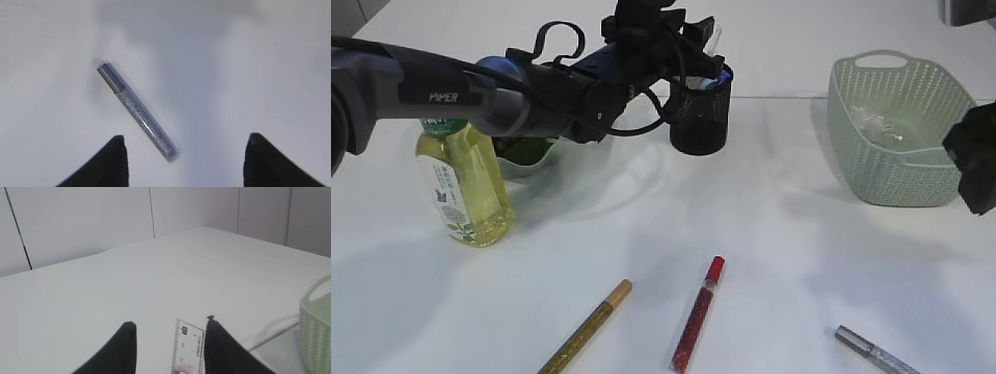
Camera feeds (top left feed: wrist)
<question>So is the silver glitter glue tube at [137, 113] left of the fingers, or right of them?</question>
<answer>Left</answer>
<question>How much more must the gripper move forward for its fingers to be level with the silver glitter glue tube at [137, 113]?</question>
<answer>0.165 m</answer>
